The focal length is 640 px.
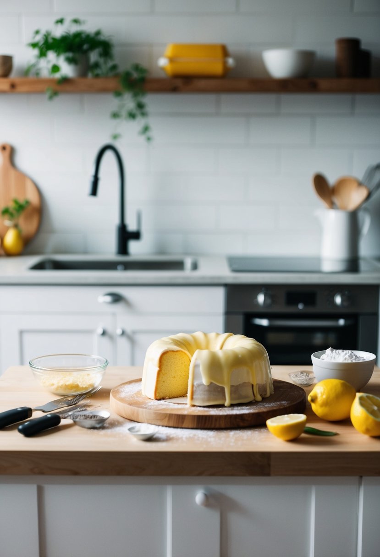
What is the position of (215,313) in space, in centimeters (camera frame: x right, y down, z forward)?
(11, 15, 271)

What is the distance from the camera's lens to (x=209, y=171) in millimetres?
3291

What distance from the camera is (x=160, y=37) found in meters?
3.20

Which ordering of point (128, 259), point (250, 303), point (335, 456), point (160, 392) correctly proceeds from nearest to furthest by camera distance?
point (335, 456)
point (160, 392)
point (250, 303)
point (128, 259)

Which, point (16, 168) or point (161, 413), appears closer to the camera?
point (161, 413)

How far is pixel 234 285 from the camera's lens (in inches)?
105

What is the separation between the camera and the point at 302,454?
3.66ft

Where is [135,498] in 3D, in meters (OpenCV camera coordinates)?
(-0.10, 0.39, 1.16)

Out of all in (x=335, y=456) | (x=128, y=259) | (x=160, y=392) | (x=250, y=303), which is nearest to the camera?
(x=335, y=456)

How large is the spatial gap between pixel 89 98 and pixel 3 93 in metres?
0.42

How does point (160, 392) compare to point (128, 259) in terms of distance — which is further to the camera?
point (128, 259)

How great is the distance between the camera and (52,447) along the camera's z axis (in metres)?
1.13

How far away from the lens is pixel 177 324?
272cm

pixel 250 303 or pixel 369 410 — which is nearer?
pixel 369 410

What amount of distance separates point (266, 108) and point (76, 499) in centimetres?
249

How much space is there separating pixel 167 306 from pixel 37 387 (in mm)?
1264

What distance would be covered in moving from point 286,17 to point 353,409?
2495mm

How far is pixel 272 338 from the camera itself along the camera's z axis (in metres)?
2.70

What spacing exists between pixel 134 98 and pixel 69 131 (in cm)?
38

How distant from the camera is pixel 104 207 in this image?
10.9 feet

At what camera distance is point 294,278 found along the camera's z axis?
2.65 m

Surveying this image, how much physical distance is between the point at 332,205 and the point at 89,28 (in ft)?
4.85

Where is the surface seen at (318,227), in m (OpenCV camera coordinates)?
(0.66, -0.26, 3.31)
